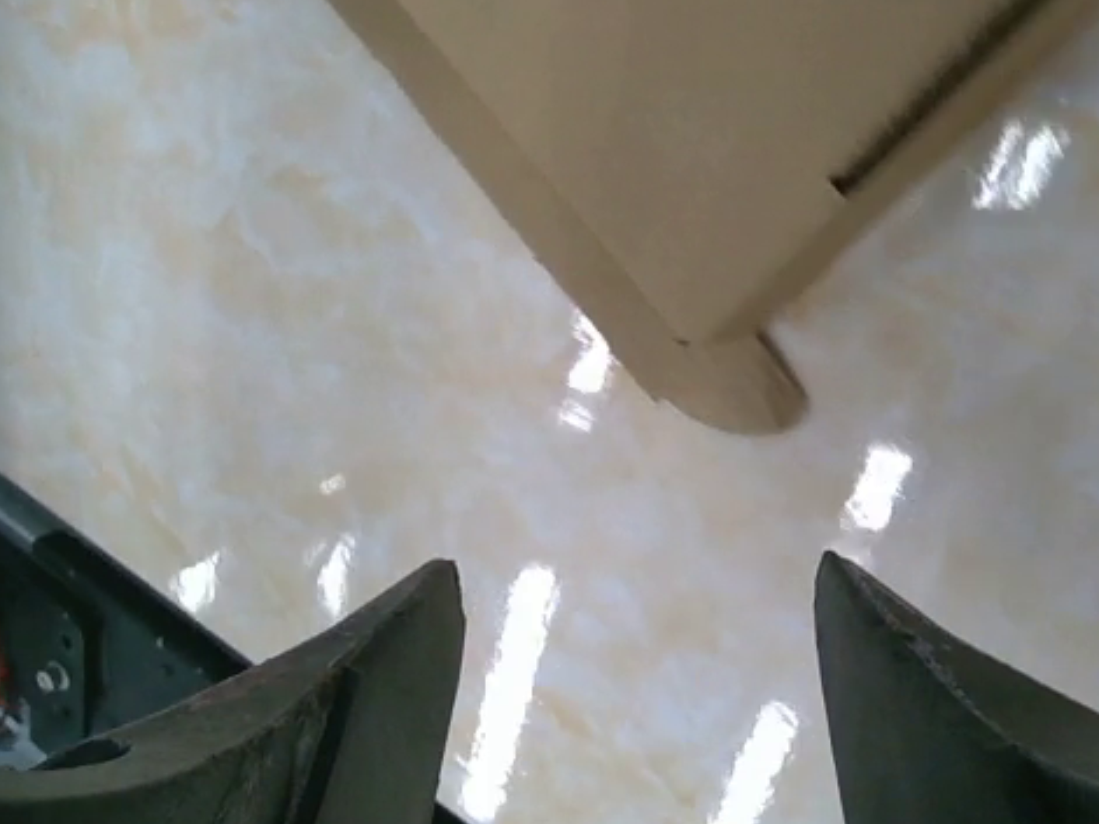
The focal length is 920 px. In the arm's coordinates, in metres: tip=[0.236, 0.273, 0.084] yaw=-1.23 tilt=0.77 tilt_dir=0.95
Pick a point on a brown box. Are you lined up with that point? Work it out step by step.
Brown box: pixel (691, 80)
Spot straight below the gripper: (792, 469)
Gap right in the picture ≈ -0.009 m
Gap up in the picture ≈ 0.080 m
Picture right, in the arm's axes = (cos(yaw), sin(yaw)) = (cos(-1.23), sin(-1.23)) = (0.334, -0.942)
Picture up, in the arm's axes = (-sin(yaw), cos(yaw)) = (0.942, 0.334)
Move = gap right · picture right + gap up · picture up = -0.009 · (0.334, -0.942) + 0.080 · (0.942, 0.334) = (0.072, 0.035) m
New position = tip + move = (0.236, 0.273) + (0.072, 0.035) = (0.308, 0.308) m
Length of the move = √(0.072² + 0.035²) = 0.080 m
Lined up (within 0.02 m)? 0.080 ≥ 0.02, so no
